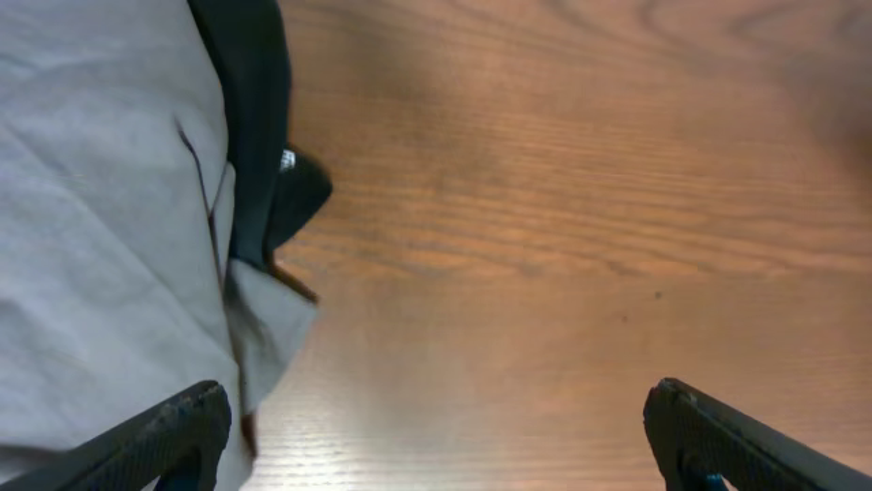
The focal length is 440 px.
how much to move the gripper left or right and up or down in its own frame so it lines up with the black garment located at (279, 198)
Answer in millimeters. Left 112 millimeters and down 34 millimeters
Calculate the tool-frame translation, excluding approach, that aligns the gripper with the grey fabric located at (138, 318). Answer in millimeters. Left 165 millimeters and down 69 millimeters
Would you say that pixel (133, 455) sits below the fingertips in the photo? Yes
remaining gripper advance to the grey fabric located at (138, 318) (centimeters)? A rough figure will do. Around 13 centimeters
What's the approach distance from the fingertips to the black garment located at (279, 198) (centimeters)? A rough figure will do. Around 22 centimeters
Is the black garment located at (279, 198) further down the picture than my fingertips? No
